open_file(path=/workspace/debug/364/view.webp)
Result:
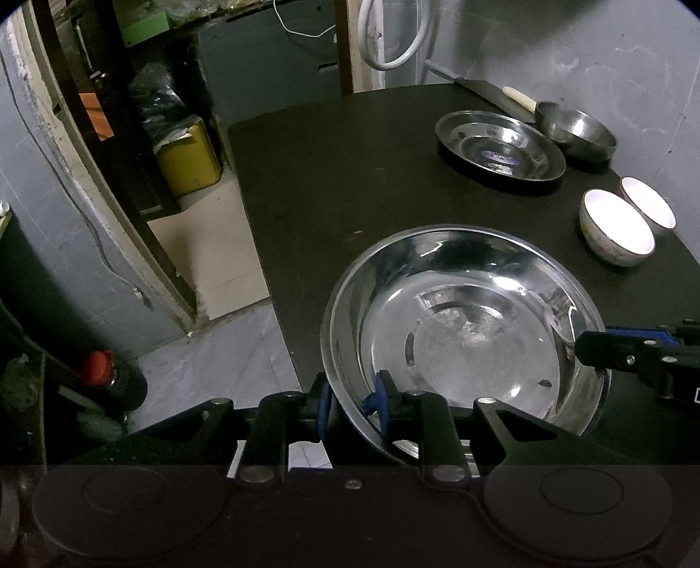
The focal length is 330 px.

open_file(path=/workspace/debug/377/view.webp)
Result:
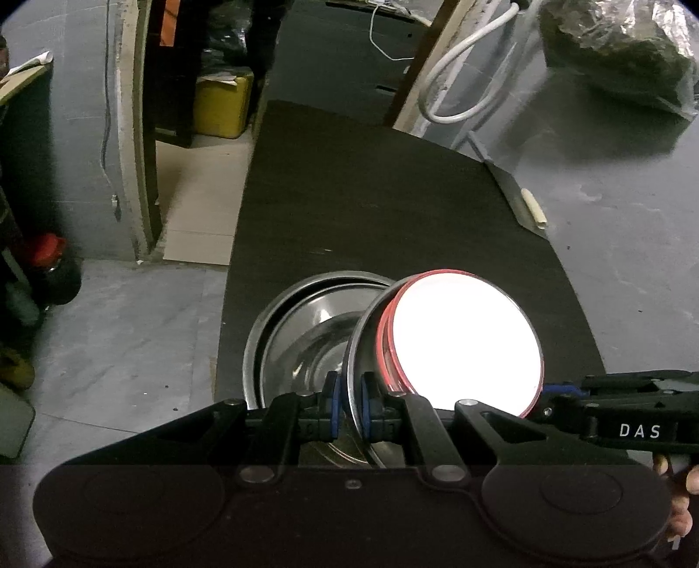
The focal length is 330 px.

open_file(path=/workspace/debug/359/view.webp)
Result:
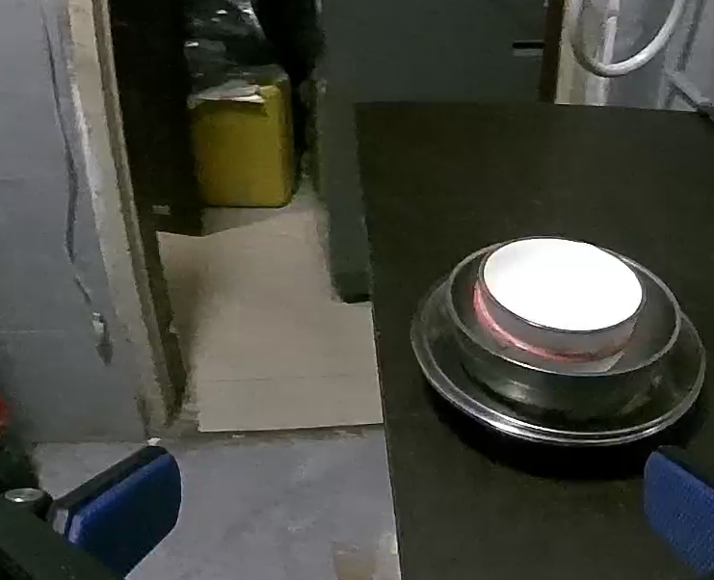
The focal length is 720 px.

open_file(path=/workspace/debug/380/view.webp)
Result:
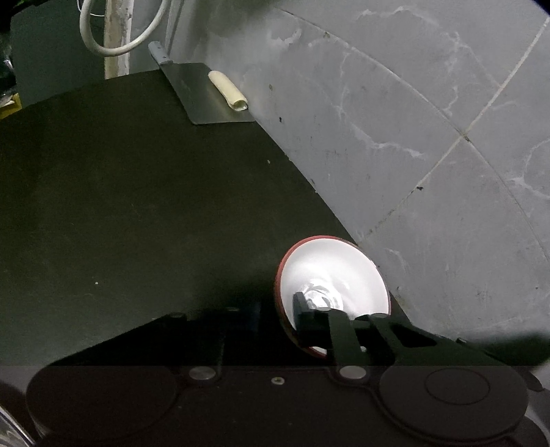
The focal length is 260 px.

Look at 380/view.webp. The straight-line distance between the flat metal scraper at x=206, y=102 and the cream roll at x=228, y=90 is 0.033 m.
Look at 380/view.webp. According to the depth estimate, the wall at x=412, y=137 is 0.164 m from the camera.
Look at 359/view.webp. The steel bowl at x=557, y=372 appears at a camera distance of 0.326 m.
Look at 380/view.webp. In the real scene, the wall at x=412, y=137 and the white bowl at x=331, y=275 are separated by 0.123 m, point to point.
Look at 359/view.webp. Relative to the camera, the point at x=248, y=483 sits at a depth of 1.290 m.
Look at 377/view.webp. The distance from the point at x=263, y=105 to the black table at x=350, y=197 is 0.980 m.
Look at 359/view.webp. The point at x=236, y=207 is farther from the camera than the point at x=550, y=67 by 0.944 m.
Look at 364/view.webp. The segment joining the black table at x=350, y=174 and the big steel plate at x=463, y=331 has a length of 0.199 m.
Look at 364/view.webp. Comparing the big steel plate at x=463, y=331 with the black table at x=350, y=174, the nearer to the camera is the big steel plate.
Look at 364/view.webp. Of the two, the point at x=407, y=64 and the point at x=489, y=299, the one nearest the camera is the point at x=489, y=299.
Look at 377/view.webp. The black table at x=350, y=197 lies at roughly 0.349 m from the camera.
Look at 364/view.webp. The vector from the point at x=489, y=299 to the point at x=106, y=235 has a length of 0.880 m.
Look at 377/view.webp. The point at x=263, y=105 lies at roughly 1.038 m from the camera.
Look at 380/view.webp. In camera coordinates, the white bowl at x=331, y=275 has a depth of 0.191 m.
